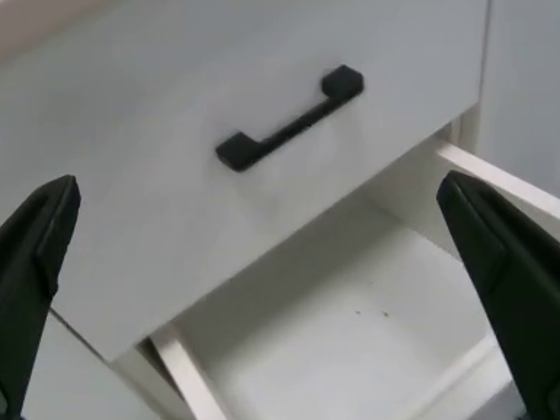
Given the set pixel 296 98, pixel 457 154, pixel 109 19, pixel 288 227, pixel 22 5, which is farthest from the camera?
pixel 457 154

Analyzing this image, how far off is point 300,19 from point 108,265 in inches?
7.34

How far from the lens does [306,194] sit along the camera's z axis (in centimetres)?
35.4

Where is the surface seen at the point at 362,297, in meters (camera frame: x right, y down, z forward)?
(0.087, 0.094, 0.518)

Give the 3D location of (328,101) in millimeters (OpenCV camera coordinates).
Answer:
(29, -68, 302)

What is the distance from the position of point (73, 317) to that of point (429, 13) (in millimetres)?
314

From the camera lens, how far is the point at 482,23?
383mm

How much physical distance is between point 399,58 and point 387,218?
0.867 ft

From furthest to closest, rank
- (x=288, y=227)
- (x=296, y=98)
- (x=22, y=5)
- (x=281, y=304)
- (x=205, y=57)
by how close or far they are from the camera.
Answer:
(x=281, y=304), (x=288, y=227), (x=296, y=98), (x=205, y=57), (x=22, y=5)

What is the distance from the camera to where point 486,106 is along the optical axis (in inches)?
17.36

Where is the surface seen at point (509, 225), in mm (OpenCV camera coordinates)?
(50, 4, 110)

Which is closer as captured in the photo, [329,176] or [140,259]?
[140,259]

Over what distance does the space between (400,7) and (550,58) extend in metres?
0.221

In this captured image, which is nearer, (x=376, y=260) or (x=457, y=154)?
(x=457, y=154)

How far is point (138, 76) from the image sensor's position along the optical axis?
24.0 cm

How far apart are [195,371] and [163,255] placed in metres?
0.104

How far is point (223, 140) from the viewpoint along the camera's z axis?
290 millimetres

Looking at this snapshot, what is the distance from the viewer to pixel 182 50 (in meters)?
0.247

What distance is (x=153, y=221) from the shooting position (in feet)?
0.943

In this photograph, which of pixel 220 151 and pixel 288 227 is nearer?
pixel 220 151

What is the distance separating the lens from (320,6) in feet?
0.943

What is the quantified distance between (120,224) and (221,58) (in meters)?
0.112

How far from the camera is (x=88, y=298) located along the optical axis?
28.5 centimetres
